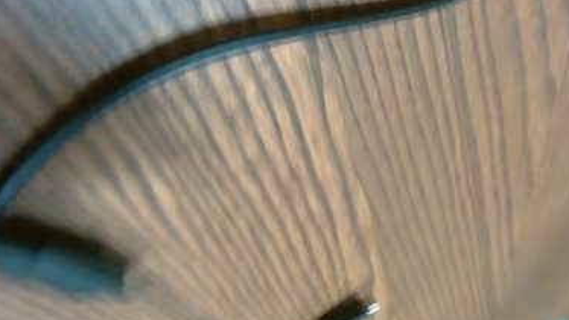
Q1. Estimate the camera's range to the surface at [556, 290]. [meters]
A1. Approximately 0.634 meters.

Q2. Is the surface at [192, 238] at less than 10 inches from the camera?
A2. Yes.

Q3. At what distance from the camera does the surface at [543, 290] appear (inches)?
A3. Approximately 22.6 inches.

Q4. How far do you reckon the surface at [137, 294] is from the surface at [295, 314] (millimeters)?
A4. Approximately 89 millimeters.

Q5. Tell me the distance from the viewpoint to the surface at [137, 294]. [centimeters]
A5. Approximately 15.4 centimeters.

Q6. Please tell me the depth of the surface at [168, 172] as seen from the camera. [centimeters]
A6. Approximately 13.1 centimeters.

